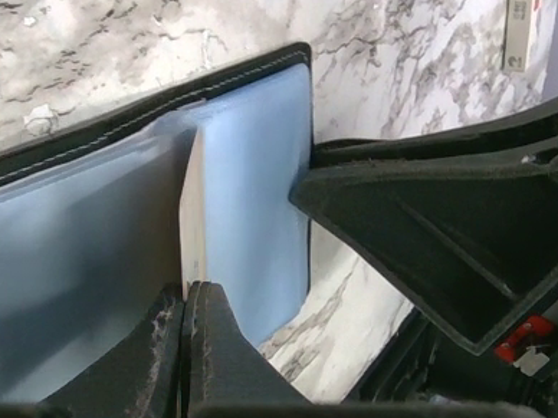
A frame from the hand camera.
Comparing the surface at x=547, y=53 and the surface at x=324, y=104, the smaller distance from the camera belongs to the surface at x=324, y=104.
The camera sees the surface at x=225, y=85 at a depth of 0.182 m.
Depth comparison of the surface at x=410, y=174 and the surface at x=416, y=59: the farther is the surface at x=416, y=59.
